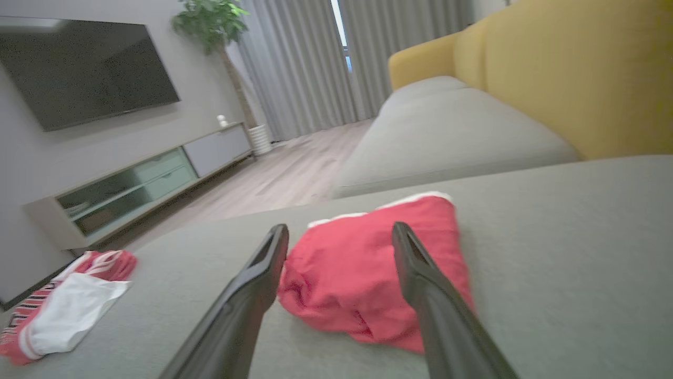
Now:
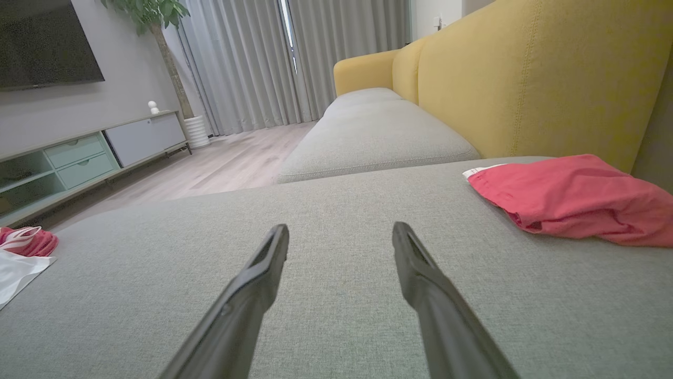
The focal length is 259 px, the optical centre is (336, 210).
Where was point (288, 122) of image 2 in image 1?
[344, 122]
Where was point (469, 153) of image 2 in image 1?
[562, 151]
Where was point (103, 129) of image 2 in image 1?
[181, 145]
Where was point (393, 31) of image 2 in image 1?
[452, 14]
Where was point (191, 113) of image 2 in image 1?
[255, 123]
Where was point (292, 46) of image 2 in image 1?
[345, 45]
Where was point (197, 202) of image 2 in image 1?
[254, 223]
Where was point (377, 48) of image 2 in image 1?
[435, 34]
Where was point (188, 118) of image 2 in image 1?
[252, 128]
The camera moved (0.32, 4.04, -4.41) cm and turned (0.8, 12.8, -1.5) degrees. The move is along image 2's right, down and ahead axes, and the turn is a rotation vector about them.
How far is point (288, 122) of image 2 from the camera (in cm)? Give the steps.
Same point in image 1: (344, 122)
Lens distortion: small
With the camera's turn undone = (344, 122) rotated by (-0.8, -12.8, 1.5) degrees = (288, 124)
Shift in y = 124 - 122 = 2 px, too small to triangulate
Estimated depth ≈ 375.4 cm
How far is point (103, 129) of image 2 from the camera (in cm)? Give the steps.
Same point in image 1: (181, 145)
Lens distortion: too large to triangulate
Estimated depth ≈ 194.5 cm
